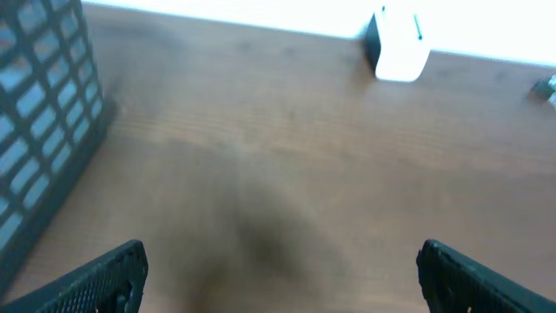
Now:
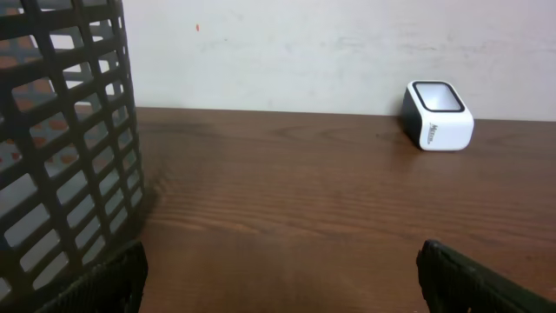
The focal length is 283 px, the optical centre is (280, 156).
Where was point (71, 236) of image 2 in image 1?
[38, 146]
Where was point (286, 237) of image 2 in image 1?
[242, 152]
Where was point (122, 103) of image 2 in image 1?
[70, 9]
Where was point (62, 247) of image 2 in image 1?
[31, 155]
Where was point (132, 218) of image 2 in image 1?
[94, 130]
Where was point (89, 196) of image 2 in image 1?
[48, 108]
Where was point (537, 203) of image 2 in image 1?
[458, 134]
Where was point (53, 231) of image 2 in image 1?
[19, 142]
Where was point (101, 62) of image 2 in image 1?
out of view
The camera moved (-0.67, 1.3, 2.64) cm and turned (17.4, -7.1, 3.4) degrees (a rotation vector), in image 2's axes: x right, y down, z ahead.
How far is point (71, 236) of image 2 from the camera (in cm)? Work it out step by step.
Same point in image 1: (38, 146)
Lens distortion: small
Without the rotation = (38, 146) rotated by (-17.4, 7.1, -3.4) degrees = (87, 244)
Parallax in x = 87 − 71 = 16 px
Pixels from centre = 87 − 280 = -193 px
Depth = (focal length × move right − pixels from centre × move ahead) / parallax = (283 × (-0.67) − (-193) × 2.64) / 16 = (-189.61 − (-509.52)) / 16 = 319.91 / 16 = 20.0 cm
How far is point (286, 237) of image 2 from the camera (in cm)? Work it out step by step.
Same point in image 1: (242, 152)
Lens distortion: small
Without the rotation = (242, 152) rotated by (-17.4, 7.1, -3.4) degrees = (279, 241)
Parallax in x = 279 − 286 = -7 px, too small to triangulate
Depth by eye ≈ 31.6 cm
